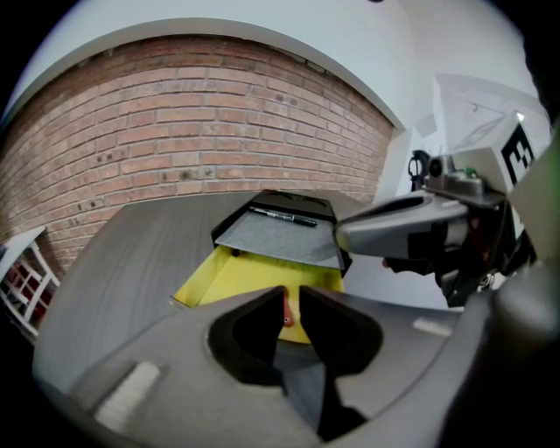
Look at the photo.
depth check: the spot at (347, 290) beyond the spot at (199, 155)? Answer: no
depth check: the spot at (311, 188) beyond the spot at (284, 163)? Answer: yes
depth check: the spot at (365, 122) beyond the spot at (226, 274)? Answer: yes
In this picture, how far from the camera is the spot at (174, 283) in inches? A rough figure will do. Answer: 6
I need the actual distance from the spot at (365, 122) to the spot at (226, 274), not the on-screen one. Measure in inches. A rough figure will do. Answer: 44
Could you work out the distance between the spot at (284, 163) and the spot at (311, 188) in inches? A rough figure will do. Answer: 9
